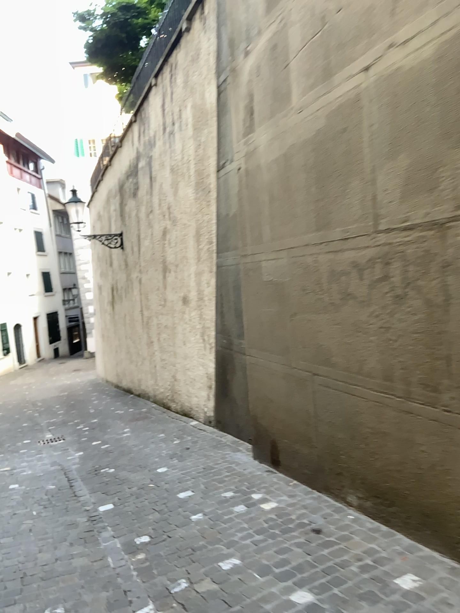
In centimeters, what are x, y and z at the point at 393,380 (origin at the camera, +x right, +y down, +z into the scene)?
(90, 44, 282)

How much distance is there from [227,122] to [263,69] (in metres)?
0.86

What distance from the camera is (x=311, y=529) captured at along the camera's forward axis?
297 centimetres

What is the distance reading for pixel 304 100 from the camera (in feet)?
11.1

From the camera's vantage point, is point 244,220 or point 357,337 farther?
point 244,220

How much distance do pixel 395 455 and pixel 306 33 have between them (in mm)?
2645

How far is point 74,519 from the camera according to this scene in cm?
370

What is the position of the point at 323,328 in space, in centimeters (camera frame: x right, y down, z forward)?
(63, 19, 343)

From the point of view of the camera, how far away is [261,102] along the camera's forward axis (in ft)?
13.1

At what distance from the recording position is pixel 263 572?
2.61 meters

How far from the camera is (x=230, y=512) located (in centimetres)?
342

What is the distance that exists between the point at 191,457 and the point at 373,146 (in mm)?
3381

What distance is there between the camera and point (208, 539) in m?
3.08

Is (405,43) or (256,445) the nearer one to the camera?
(405,43)

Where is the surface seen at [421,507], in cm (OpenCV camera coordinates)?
(101, 109, 268)

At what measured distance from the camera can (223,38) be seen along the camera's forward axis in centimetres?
471

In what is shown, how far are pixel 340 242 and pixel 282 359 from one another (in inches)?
47.9

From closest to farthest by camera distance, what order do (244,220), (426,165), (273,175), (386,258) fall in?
(426,165) → (386,258) → (273,175) → (244,220)

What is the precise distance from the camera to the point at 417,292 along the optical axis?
2578 millimetres

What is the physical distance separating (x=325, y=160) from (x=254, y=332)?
182cm

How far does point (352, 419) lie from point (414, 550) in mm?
824

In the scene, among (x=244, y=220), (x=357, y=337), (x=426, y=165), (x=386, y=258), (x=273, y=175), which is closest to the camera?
(x=426, y=165)

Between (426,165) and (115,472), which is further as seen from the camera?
(115,472)
